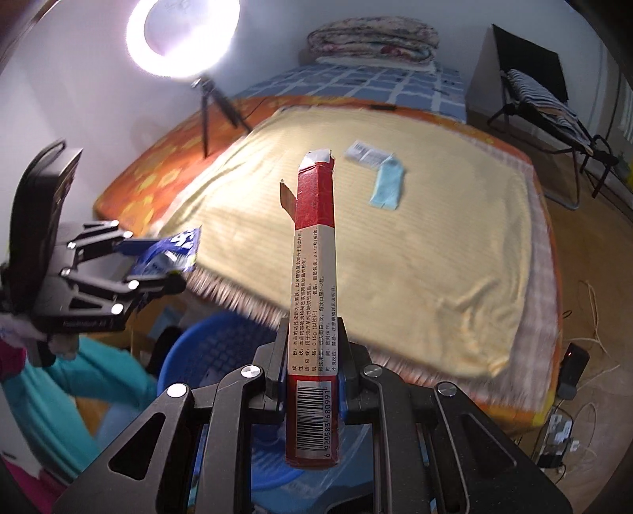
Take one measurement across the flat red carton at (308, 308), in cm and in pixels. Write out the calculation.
Real span ≈ 1.8 cm
Edge pixels: (289, 308), (336, 308)
Span in pixels = 336 − 289 = 47 px
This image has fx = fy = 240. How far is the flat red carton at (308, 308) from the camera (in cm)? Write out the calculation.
Distance from the camera = focal length × real span / span in pixels = 240 × 1.8 / 47 = 9.2 cm
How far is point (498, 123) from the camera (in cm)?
110.0
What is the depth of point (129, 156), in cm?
64.6
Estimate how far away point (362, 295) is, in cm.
25.7
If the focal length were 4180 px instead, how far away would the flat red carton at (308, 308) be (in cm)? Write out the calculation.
Distance from the camera = focal length × real span / span in pixels = 4180 × 1.8 / 47 = 160.1 cm
